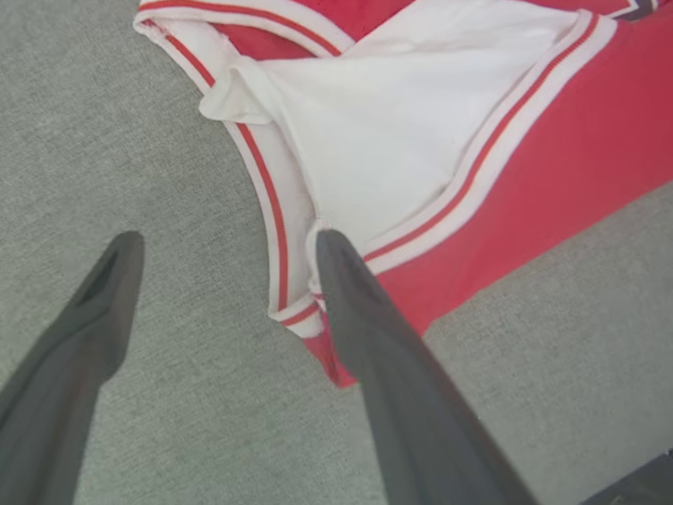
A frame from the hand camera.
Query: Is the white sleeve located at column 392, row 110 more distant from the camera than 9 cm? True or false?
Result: true
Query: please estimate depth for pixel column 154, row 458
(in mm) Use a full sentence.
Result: In camera coordinates, pixel column 154, row 458 has a depth of 196 mm.
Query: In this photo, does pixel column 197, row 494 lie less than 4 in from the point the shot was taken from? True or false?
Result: false
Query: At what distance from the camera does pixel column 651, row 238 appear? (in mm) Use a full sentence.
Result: From where the picture was taken, pixel column 651, row 238 is about 232 mm away.
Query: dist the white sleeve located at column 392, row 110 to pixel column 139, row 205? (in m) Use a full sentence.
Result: A straight line from the white sleeve located at column 392, row 110 to pixel column 139, row 205 would be 0.116 m long.
